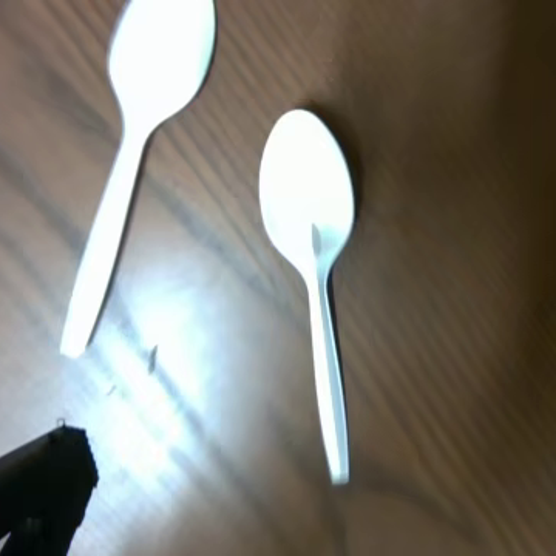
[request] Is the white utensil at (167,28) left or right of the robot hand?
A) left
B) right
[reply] A
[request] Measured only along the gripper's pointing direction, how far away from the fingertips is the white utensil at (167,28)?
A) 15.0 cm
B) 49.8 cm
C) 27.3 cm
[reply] A
